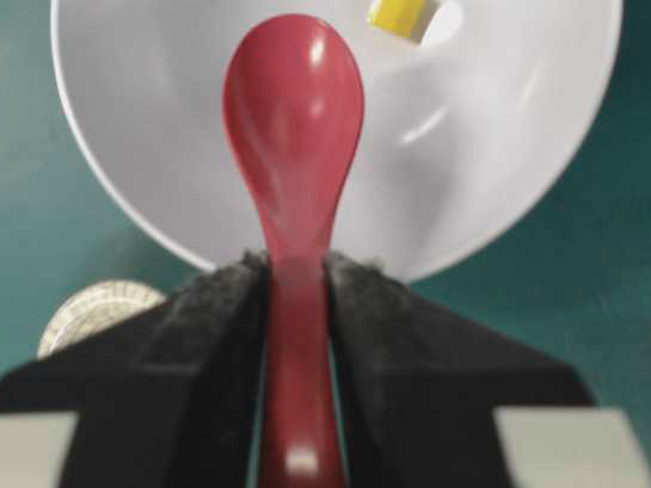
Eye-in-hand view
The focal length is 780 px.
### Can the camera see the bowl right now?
yes

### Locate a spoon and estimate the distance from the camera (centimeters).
(290, 122), 17.9 cm

